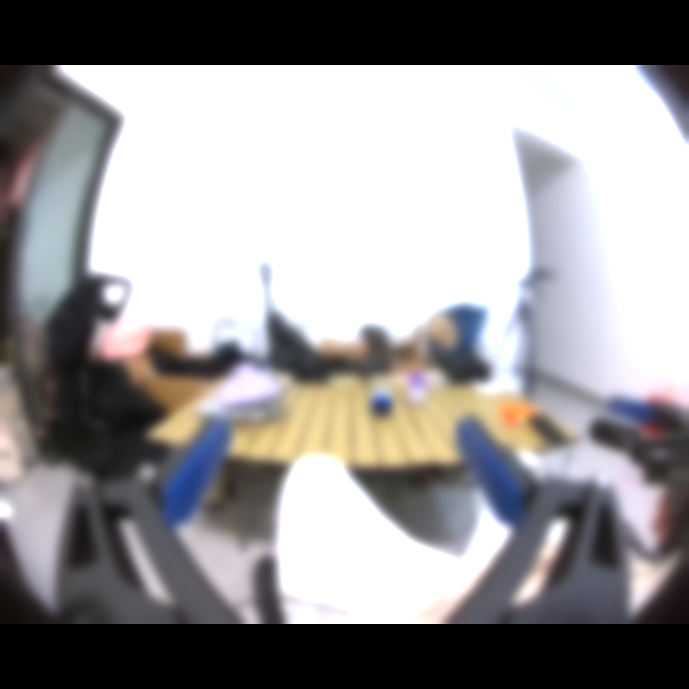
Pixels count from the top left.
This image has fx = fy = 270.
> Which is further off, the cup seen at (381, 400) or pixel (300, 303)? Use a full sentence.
From the camera's viewpoint, the farther of the cup seen at (381, 400) and pixel (300, 303) is pixel (300, 303).
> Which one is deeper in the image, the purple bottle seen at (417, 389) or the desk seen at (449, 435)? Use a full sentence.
Of the desk seen at (449, 435) and the purple bottle seen at (417, 389), the one sitting further away is the purple bottle.
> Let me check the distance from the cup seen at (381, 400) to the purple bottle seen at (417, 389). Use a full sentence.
A string stretched from the cup seen at (381, 400) to the purple bottle seen at (417, 389) would measure 0.147 m.
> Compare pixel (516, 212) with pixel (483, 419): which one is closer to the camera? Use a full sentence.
Between pixel (483, 419) and pixel (516, 212), the nearer to the camera turns out to be pixel (483, 419).
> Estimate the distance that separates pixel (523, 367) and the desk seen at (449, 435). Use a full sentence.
The vector from pixel (523, 367) to the desk seen at (449, 435) has a length of 1.192 m.
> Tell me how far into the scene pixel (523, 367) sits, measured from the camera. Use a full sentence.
From the viewpoint of this photo, pixel (523, 367) is 1.408 m away.
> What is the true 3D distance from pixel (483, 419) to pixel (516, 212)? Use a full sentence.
In the real scene, pixel (483, 419) and pixel (516, 212) are separated by 1.646 m, point to point.
